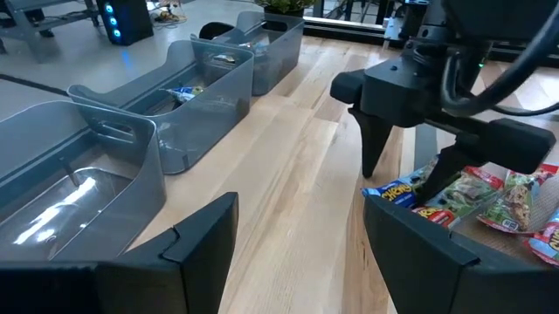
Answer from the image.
Prompt: What's the camera's distance to the spot at column 172, row 92? Tell me briefly.
Response: I'd say 42.1 centimetres.

Prompt: How far is it from the point at column 394, row 189 over to the spot at column 24, row 192? Tell me briefly.
Response: The distance is about 37.4 centimetres.

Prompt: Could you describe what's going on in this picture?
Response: A black robotic gripper on the right is reaching down to some colorful packages on a light wooden table. Several translucent grey bins are lined up along the left, and the dark fingers of another gripper show at the bottom edge.

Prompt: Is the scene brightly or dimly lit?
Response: Brightly lit

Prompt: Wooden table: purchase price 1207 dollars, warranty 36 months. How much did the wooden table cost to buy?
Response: 1207 dollars

Prompt: What's farther from the viewpoint: the spot at column 279, row 63 or the spot at column 24, row 192? Tell me briefly.
Response: The more distant is the spot at column 279, row 63.

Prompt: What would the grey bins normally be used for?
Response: They are normally used for holding and sorting items.

